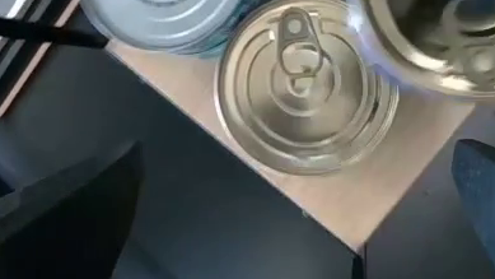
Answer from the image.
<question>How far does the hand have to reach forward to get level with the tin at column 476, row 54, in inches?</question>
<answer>Around 1.0 in forward.</answer>
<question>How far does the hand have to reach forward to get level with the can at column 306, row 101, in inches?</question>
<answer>Around 3.1 in forward.</answer>
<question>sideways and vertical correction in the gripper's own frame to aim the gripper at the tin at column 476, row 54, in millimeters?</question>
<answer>You'd move 55 mm to the right and 21 mm up.</answer>
